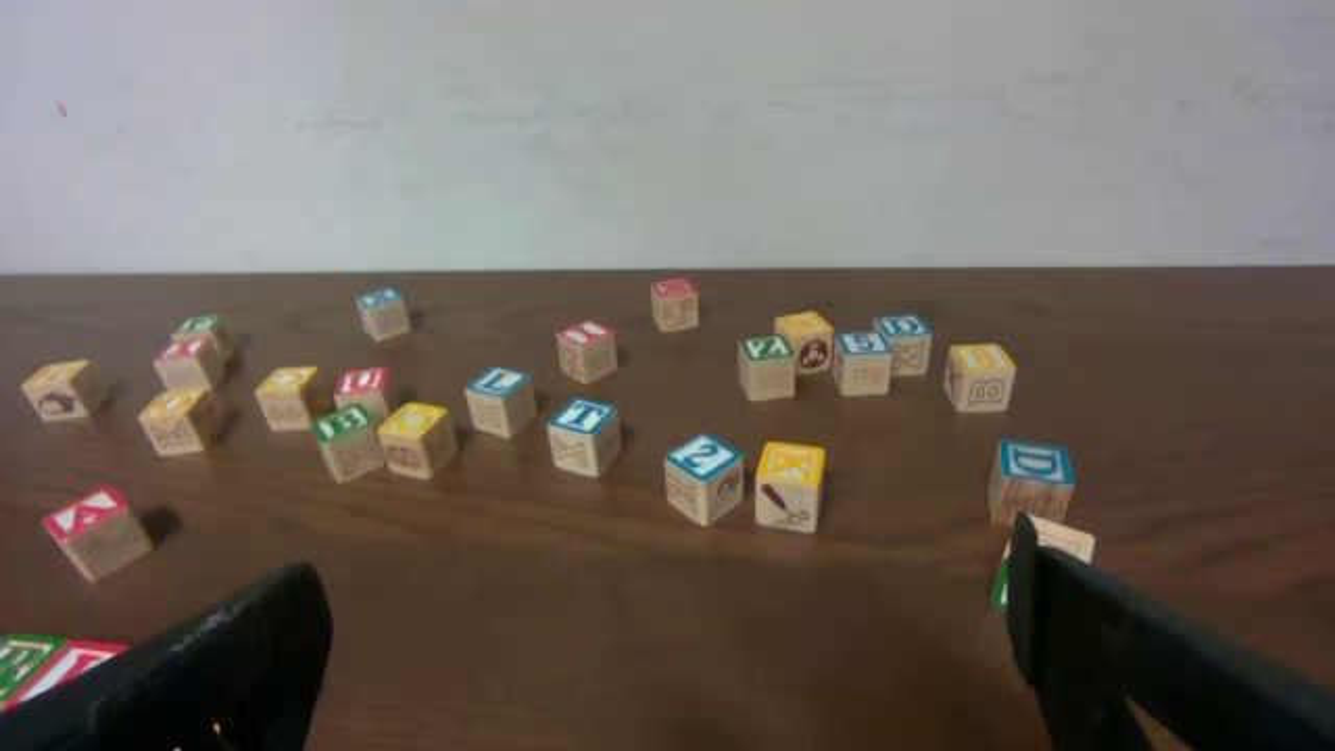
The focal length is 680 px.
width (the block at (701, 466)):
39 mm
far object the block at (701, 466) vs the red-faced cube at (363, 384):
the red-faced cube
